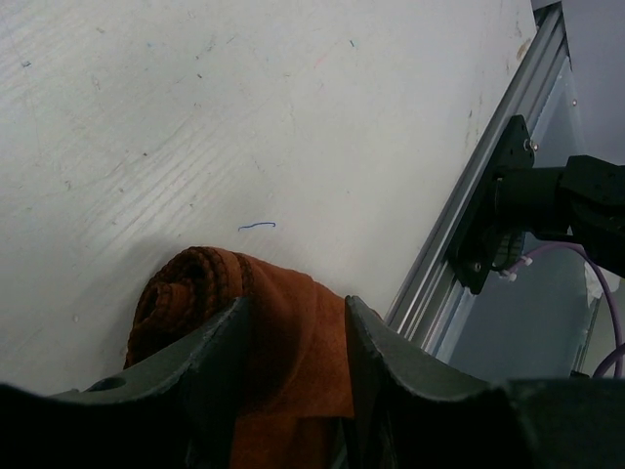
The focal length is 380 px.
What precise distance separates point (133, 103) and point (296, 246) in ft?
0.37

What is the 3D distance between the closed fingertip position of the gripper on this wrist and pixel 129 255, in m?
0.08

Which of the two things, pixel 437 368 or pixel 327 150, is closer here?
pixel 437 368

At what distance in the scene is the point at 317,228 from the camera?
0.777 feet

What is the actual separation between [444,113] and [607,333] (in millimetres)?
682

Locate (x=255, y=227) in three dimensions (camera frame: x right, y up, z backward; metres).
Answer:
(-0.034, 0.006, -0.205)

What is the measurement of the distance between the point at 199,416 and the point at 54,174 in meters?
0.12

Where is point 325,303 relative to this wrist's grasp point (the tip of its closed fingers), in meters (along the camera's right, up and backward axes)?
(0.011, -0.007, -0.034)

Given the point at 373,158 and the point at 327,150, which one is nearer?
the point at 327,150

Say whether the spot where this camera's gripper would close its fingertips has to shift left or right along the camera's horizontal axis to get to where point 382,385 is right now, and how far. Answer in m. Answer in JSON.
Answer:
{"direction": "right", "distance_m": 0.020}

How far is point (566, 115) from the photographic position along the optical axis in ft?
1.76

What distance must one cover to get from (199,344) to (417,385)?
54mm

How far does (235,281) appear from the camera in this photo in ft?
0.49

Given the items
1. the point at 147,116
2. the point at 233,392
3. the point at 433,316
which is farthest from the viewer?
the point at 433,316

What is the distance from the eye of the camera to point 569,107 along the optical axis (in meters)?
0.54

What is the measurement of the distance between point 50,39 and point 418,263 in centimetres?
27.3

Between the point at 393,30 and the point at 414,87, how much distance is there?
0.147ft

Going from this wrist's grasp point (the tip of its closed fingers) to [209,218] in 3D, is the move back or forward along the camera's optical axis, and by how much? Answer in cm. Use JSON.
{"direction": "forward", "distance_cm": 3.8}

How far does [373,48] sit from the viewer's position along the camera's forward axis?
0.26m

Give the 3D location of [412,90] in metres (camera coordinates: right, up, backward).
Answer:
(0.072, 0.114, -0.293)

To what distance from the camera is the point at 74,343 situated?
0.495 feet

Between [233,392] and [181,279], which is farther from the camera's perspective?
[181,279]

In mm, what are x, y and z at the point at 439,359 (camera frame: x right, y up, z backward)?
(110, -110, -345)

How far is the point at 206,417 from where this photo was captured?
83mm

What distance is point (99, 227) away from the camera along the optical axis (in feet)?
0.50

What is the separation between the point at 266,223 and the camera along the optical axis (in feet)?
0.69

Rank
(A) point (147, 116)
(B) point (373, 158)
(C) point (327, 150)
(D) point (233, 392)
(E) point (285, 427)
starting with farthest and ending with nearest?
(B) point (373, 158) → (C) point (327, 150) → (E) point (285, 427) → (A) point (147, 116) → (D) point (233, 392)
